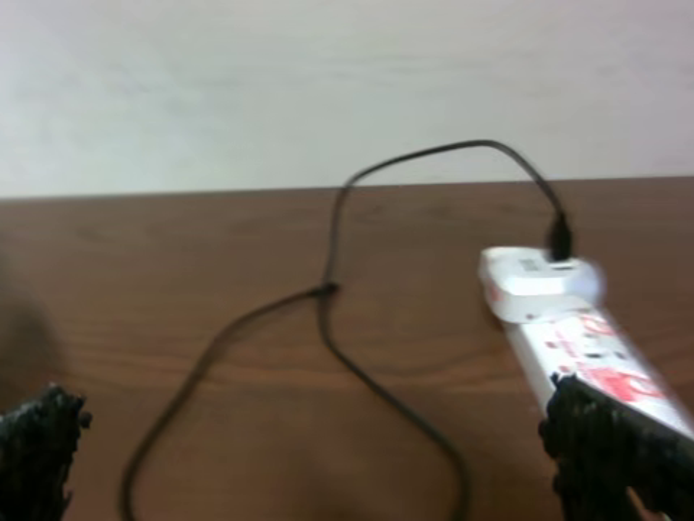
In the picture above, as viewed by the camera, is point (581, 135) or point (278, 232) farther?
point (581, 135)

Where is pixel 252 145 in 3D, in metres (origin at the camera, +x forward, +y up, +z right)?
(0.576, 0.143, -0.119)

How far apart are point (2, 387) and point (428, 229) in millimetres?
405

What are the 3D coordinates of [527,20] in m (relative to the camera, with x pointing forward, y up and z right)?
(0.506, 0.250, 0.187)

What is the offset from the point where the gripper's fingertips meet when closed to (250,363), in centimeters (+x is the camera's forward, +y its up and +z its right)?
(24.8, -4.2, -6.2)

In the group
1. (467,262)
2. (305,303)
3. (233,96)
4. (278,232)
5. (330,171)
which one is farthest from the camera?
(330,171)

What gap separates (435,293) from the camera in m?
0.406

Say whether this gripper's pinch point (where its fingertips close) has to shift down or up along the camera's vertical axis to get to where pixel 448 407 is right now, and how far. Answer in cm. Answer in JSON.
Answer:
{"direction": "down", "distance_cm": 5.8}

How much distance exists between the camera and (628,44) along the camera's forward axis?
51.8 centimetres

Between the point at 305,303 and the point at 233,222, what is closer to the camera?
the point at 305,303

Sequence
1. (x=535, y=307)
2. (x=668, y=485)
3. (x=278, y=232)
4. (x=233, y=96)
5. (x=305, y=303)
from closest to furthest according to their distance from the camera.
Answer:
(x=668, y=485), (x=535, y=307), (x=305, y=303), (x=278, y=232), (x=233, y=96)

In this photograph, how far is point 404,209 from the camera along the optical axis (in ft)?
1.780

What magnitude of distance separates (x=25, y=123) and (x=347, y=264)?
0.465 metres

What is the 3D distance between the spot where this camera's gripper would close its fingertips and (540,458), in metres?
0.226

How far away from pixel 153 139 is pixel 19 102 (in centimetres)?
17.5

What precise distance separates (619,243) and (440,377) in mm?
249

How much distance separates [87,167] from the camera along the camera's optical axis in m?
0.592

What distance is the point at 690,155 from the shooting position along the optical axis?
579 mm

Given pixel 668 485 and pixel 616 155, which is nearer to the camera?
pixel 668 485

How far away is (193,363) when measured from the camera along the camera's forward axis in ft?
1.127

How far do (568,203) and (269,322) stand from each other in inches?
14.06

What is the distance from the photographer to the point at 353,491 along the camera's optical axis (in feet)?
0.842

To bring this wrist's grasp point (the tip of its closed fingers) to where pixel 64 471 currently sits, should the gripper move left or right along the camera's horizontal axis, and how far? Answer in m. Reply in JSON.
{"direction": "left", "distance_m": 0.043}

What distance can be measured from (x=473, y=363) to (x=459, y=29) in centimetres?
36.5

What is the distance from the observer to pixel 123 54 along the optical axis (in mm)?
520

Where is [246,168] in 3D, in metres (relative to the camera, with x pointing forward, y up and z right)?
(0.592, 0.118, -0.130)

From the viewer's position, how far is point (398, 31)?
511 millimetres
